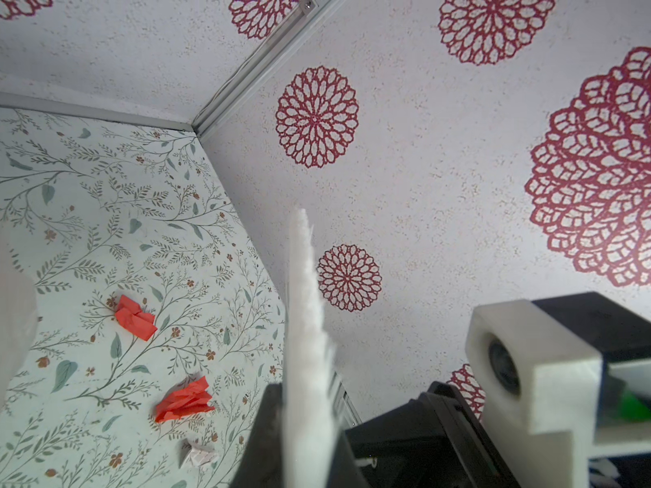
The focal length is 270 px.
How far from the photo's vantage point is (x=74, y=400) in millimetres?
291

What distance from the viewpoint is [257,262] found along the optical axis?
26.99 inches

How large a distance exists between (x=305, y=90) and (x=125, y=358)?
608 mm

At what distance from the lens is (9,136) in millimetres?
329

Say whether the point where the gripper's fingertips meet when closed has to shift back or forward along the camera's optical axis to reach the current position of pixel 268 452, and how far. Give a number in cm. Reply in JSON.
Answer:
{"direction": "back", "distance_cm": 2.9}

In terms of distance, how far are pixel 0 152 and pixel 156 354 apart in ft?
1.084

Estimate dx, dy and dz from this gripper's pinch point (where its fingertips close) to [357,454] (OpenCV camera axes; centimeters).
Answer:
(2.6, 4.5, 4.2)

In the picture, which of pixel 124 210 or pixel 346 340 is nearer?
pixel 124 210

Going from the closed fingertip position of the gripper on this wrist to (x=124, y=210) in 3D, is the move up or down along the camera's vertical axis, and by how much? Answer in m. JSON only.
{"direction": "up", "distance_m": 0.103}

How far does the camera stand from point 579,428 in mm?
95

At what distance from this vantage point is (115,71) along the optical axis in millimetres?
454

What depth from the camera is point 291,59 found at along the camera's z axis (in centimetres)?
63.2

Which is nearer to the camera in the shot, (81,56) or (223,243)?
(81,56)

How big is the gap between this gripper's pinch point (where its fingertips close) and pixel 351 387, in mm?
771

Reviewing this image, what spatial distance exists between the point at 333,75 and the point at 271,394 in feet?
2.161

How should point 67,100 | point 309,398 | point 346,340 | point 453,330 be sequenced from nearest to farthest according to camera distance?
point 309,398 < point 67,100 < point 453,330 < point 346,340

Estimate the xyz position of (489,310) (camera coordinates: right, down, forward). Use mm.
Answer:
(64, 24, 116)

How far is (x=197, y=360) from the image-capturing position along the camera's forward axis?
0.444 m

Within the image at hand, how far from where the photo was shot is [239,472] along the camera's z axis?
0.198 ft

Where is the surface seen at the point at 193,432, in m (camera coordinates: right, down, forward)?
(-0.199, 0.265, 0.393)

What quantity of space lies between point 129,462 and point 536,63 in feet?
2.675

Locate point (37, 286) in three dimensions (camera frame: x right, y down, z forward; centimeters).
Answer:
(-35.4, 4.9, 29.8)

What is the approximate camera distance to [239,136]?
71.9cm

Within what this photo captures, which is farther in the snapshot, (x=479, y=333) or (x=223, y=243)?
(x=223, y=243)

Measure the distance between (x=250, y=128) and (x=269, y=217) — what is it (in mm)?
225

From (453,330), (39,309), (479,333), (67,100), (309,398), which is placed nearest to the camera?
(309,398)

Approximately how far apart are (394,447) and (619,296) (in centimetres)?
61.2
